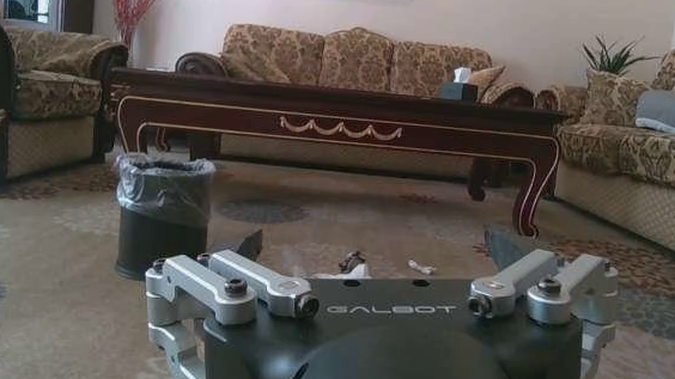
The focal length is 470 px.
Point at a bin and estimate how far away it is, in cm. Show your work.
Pixel: (163, 214)
Edge pixels: (120, 216), (210, 216)
Apparent size = 210 - 120 = 90 px
Real size ≈ 20.8 cm
Distance from the camera = focal length × real size / apparent size = 470 × 20.8 / 90 = 108.6 cm
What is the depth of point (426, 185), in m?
2.784
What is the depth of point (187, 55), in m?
2.907
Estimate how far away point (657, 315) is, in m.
1.196
